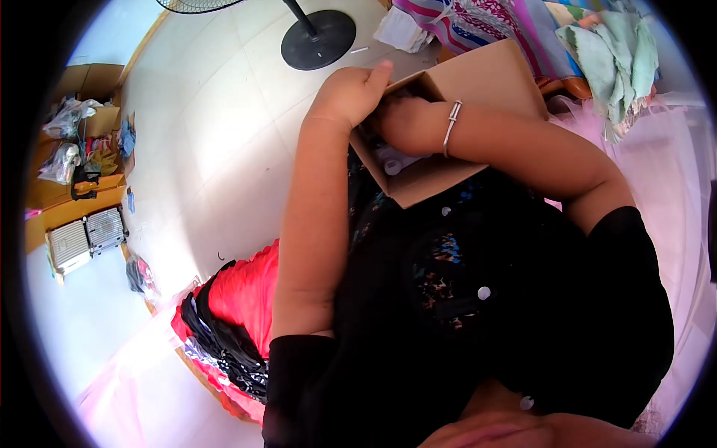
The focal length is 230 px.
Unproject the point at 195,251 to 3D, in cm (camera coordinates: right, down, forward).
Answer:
(-126.9, 13.9, 123.8)

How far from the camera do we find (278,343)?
0.198 meters

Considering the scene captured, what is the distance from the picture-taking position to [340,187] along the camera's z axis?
0.231 metres

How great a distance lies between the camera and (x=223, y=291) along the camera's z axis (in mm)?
698

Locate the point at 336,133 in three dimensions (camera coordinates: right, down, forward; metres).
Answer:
(-0.041, -0.100, 0.219)

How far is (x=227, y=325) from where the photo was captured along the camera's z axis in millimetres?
706

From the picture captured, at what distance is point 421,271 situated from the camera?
0.171 meters

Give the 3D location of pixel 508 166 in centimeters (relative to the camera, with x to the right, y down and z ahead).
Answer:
(14.2, -7.0, 21.2)

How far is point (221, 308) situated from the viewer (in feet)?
2.365

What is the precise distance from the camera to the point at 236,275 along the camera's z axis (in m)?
0.710

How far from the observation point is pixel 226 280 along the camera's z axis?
722 millimetres

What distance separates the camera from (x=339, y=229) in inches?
9.11
